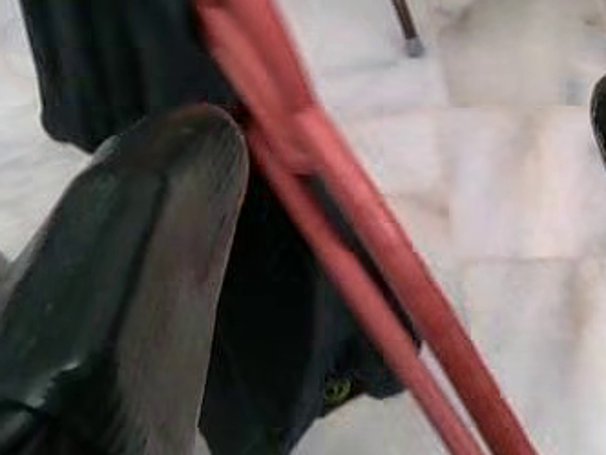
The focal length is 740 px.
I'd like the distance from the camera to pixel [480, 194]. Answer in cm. 101.5 centimetres
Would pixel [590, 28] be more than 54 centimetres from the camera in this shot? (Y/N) Y
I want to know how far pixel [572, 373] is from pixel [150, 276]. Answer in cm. 91.4 centimetres
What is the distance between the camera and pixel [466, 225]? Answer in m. 0.996 metres
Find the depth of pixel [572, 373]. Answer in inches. 35.2 inches
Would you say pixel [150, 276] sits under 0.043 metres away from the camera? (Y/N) N
